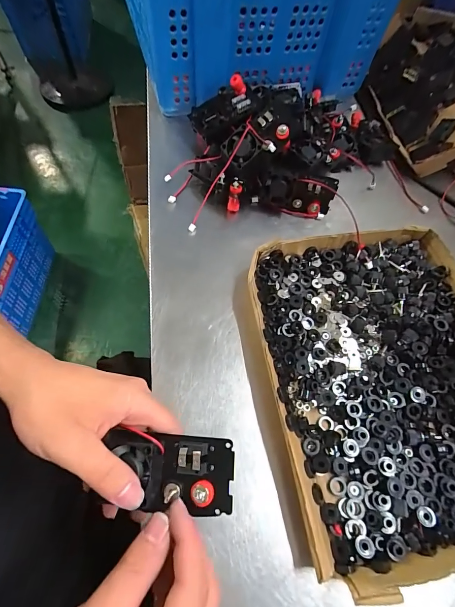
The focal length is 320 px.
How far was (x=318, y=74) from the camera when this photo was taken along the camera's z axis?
0.487 m

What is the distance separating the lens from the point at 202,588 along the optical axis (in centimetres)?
17.1

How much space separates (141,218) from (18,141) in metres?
1.121

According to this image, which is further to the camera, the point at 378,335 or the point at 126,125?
the point at 126,125

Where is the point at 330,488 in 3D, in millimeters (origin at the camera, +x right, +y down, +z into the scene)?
(92, 165, 278)

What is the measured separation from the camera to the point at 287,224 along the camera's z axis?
42.5 cm

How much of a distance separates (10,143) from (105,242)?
2.708ft

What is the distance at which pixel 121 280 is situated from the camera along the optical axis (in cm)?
123.5

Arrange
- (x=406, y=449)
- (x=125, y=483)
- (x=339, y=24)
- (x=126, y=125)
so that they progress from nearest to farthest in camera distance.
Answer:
(x=125, y=483), (x=406, y=449), (x=339, y=24), (x=126, y=125)

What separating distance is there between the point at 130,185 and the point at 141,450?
1.031 metres

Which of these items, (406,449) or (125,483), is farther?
(406,449)

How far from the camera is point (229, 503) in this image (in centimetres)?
21.4

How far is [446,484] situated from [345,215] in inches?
12.34

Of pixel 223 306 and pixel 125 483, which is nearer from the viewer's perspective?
pixel 125 483

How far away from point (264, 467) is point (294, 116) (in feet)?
1.306

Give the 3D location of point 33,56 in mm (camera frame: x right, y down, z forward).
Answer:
(-1094, -1393, 1821)

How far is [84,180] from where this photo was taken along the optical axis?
1.540 metres

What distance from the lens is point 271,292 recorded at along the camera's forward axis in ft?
1.161

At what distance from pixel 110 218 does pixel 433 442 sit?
1505 mm

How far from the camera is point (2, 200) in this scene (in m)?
1.056

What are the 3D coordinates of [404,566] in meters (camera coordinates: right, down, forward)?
(0.138, 0.205, 0.242)

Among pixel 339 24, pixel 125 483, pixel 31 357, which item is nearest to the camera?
pixel 125 483

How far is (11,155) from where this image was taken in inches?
62.48
